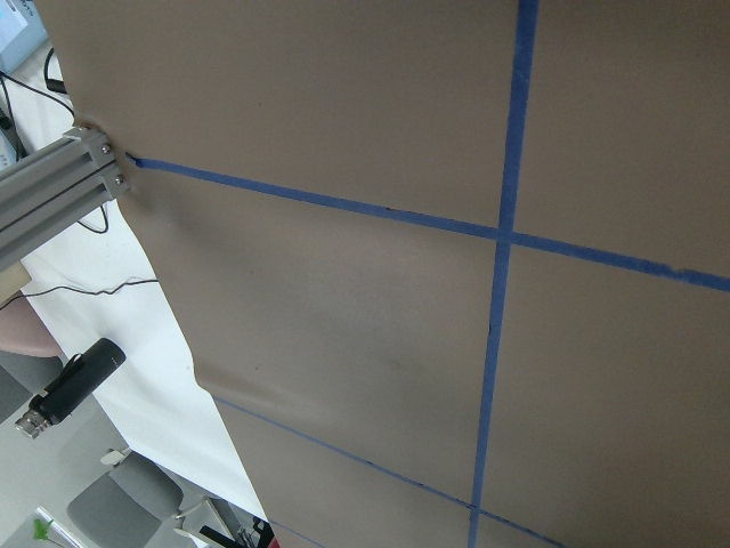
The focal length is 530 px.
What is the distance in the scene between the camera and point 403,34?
0.303 metres

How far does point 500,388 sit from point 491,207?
0.184m

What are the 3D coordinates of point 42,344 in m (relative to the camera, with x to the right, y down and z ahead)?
(-0.810, 0.180, 1.317)

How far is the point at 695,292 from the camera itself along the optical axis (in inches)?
12.50

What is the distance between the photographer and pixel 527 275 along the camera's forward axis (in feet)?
1.210

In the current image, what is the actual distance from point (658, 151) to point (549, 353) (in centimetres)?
18.0

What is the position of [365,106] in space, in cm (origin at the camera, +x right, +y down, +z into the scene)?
(-0.1, -10.8, 34.4)

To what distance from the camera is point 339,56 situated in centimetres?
33.1

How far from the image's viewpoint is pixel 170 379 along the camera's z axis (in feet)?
3.616

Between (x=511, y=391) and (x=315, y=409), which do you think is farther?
(x=315, y=409)

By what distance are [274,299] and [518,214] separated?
281 millimetres

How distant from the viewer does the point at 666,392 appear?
37.4 centimetres

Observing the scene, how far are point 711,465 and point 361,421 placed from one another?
1.131 feet

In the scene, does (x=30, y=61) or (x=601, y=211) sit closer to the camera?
(x=601, y=211)

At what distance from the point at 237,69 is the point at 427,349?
0.277m

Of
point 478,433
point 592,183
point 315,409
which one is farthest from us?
point 315,409

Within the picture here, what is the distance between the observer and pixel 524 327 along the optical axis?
400mm

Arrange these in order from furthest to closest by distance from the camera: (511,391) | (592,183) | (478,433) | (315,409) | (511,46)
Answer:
(315,409) → (478,433) → (511,391) → (592,183) → (511,46)

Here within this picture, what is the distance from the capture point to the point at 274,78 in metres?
0.365

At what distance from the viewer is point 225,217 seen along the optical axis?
489 mm

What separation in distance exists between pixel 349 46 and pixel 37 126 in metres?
0.612

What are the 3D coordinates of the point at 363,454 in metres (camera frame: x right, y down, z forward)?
(-0.004, 0.230, 0.664)
